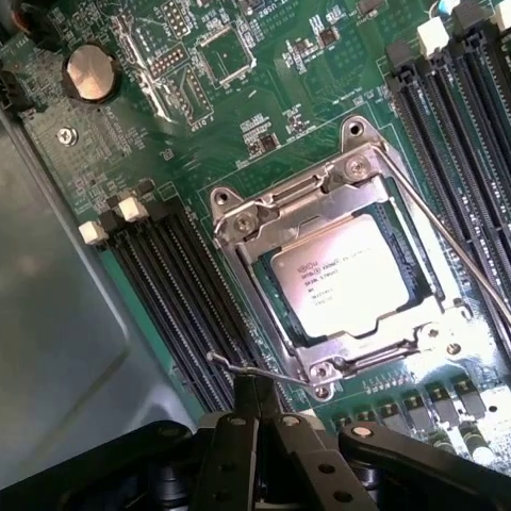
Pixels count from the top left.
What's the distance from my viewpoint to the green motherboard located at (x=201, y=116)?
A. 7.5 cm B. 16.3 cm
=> B. 16.3 cm
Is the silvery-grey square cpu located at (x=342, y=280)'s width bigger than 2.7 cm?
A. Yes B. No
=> A. Yes
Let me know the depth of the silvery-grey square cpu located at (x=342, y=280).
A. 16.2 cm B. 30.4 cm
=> A. 16.2 cm
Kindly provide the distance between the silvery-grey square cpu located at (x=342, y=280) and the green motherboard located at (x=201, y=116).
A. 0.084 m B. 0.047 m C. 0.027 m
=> A. 0.084 m
